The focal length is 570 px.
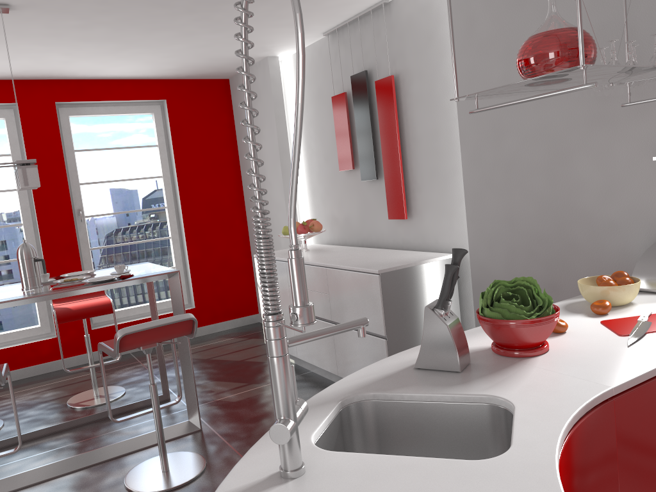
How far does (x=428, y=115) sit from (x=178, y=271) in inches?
74.4

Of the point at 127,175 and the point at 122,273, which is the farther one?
the point at 127,175

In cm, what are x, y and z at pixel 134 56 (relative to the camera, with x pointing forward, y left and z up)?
(461, 157, 154)

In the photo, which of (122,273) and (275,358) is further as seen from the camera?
(122,273)

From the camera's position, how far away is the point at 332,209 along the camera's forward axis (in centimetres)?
496

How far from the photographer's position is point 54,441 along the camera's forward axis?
11.7 ft

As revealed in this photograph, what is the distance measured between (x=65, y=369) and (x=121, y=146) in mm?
2376

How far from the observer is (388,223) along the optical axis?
4296mm

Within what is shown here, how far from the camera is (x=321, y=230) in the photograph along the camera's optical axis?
186 inches

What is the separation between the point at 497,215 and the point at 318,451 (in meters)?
2.23

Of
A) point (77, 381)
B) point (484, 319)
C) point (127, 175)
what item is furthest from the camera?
point (127, 175)

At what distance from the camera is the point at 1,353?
495cm

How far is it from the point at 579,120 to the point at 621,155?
10.3 inches

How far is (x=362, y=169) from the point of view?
438 centimetres

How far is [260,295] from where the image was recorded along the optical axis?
4.87 meters

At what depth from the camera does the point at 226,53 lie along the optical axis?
4841 millimetres

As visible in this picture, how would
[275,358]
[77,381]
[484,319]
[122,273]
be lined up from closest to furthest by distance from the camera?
1. [275,358]
2. [484,319]
3. [122,273]
4. [77,381]

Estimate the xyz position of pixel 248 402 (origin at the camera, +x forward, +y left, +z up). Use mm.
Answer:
(3862, 542, -1065)

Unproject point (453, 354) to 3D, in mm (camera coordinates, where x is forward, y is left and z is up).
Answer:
(1505, -333, -288)

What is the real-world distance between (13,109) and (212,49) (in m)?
1.91

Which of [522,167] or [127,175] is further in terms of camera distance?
[127,175]

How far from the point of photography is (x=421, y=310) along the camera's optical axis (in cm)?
350

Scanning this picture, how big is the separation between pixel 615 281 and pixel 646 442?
2.48 ft
